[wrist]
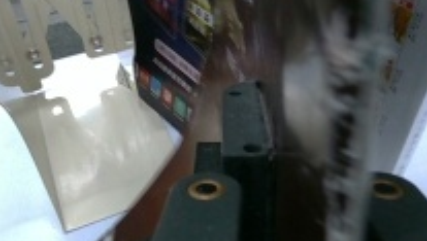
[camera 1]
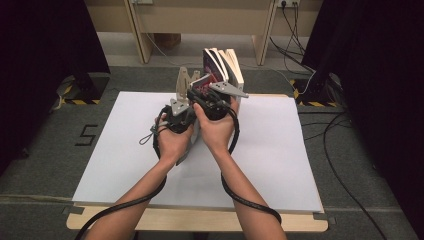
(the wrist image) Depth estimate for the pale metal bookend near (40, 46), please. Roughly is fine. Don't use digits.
thirty-four centimetres
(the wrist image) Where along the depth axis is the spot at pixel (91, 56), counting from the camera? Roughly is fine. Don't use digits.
thirty-seven centimetres
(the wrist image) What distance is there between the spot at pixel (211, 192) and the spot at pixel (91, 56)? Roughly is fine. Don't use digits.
thirty-two centimetres
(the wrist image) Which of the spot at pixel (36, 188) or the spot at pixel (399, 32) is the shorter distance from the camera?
the spot at pixel (399, 32)
